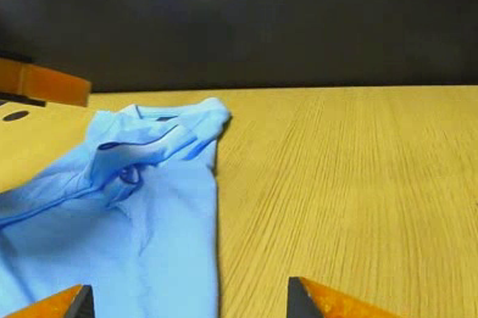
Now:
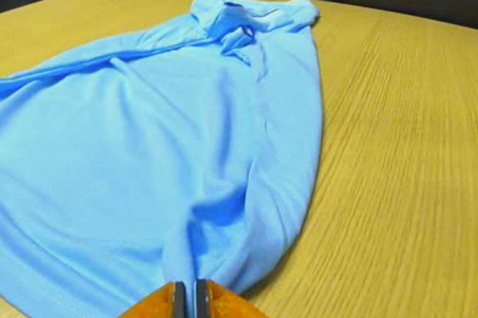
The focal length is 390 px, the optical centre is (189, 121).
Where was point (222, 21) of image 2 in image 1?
[101, 167]
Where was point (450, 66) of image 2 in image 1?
[391, 160]
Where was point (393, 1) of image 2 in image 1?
[316, 74]
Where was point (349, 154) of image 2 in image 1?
out of view
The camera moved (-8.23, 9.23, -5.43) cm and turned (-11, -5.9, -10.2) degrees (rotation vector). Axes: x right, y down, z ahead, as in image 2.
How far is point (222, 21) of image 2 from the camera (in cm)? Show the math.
In image 1: (101, 167)
Lens distortion: too large to triangulate
Estimated depth ≈ 41.8 cm
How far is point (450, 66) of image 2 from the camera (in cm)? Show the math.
In image 1: (391, 160)
Lens distortion: too large to triangulate
Estimated depth ≈ 39.2 cm
